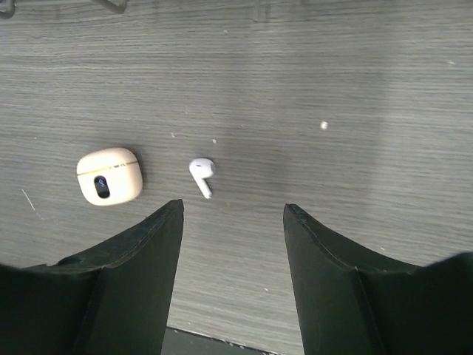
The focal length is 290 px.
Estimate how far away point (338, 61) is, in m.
0.19
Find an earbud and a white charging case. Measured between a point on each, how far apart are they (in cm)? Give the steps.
Earbud: pixel (201, 166), depth ≈ 21.2 cm
White charging case: pixel (109, 173), depth ≈ 21.9 cm
Gap across the image ≈ 7.1 cm
Depth gap = 21.9 − 21.2 = 0.7 cm
Distance = √(gap across the image² + depth gap²) = √(7.1² + 0.7²) = 7.1 cm
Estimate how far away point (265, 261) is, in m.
0.23
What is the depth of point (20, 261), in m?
0.29
